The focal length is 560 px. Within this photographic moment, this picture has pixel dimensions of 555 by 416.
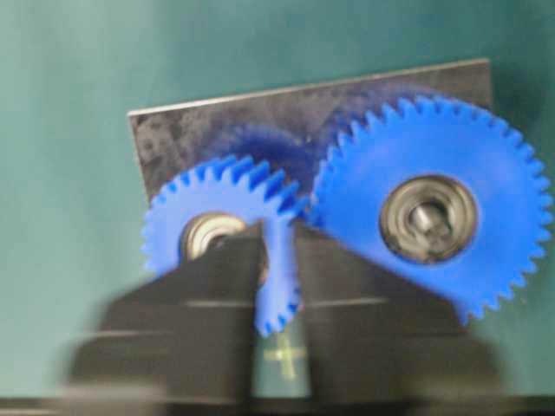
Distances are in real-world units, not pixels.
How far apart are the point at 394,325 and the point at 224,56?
0.608 ft

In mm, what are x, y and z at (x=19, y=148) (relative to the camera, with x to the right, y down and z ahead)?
(-120, -32, 265)

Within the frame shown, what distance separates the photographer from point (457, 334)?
82 millimetres

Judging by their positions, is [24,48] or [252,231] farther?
[24,48]

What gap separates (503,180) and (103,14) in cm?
17.8

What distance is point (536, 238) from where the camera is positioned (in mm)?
194

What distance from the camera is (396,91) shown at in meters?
0.225

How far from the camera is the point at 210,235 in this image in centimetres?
19.8

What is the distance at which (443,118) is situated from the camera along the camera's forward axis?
0.185m

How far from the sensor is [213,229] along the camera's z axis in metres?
0.197

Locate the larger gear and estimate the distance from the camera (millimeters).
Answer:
(429,212), 190 millimeters

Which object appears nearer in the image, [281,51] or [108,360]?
[108,360]

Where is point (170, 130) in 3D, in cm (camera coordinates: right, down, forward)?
(-4.3, -3.6, 23.4)

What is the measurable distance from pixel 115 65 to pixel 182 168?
58mm

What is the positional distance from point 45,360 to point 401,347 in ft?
0.870

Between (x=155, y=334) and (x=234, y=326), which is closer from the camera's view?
(x=155, y=334)

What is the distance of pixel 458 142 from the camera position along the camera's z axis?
0.613ft

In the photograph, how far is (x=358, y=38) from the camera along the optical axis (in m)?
0.239
